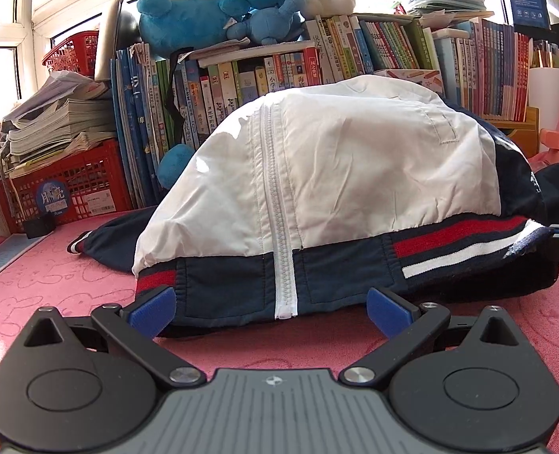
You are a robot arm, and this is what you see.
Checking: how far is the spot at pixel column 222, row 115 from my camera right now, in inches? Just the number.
19.0
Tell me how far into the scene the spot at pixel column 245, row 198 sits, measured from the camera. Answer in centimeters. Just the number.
21.9
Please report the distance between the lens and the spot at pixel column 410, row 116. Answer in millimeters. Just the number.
207
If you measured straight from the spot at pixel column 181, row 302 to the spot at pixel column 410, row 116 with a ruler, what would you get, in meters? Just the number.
0.217
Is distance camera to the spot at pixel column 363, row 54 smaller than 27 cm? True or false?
false
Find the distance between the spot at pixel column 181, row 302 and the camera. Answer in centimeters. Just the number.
18.3
